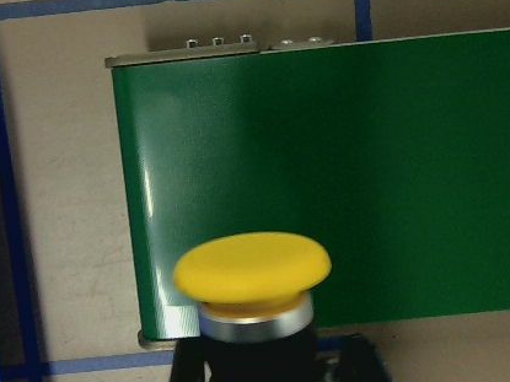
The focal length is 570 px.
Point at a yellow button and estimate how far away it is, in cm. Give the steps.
Pixel: (256, 269)
Edge pixels: (174, 283), (330, 262)
Size in the image = sqrt((330 - 174)**2 + (283 - 262)**2) = 157 px
Actual size ~ 4.2 cm
Distance = focal length * actual size / size in the image = 570 * 4.2 / 157 = 15.2 cm
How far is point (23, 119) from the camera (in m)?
0.373
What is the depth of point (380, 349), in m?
0.391
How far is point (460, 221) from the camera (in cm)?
30.7
